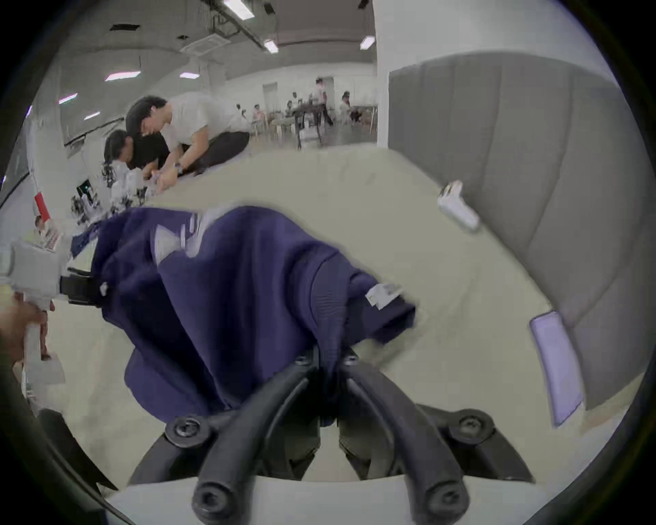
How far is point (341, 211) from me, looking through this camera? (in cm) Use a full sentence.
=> From where the picture was taken, point (341, 211) is about 39.9 cm away.
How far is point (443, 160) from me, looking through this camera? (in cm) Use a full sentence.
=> From where the picture was taken, point (443, 160) is about 43.1 cm away.
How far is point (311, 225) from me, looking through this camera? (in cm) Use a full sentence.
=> From where the picture was taken, point (311, 225) is about 36.4 cm away.
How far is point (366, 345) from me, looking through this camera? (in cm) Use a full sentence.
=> From where the picture was taken, point (366, 345) is about 19.9 cm away.
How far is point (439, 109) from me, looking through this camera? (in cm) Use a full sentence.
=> From where the picture was taken, point (439, 109) is about 37.5 cm away.
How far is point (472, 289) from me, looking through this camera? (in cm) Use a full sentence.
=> From where the picture was taken, point (472, 289) is about 23.8 cm away.
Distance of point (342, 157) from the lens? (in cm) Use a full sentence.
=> Measured from the camera, point (342, 157) is 75.0 cm away.
